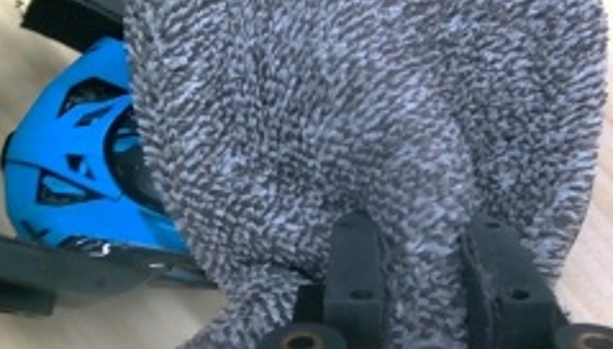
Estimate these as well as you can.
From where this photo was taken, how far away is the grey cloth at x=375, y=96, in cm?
The camera is 10 cm from the grey cloth at x=375, y=96.
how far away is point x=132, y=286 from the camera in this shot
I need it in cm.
14 cm or so.
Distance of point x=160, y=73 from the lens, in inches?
The depth is 4 in.
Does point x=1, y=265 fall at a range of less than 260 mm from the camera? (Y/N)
Y
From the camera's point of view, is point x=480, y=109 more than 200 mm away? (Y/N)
N
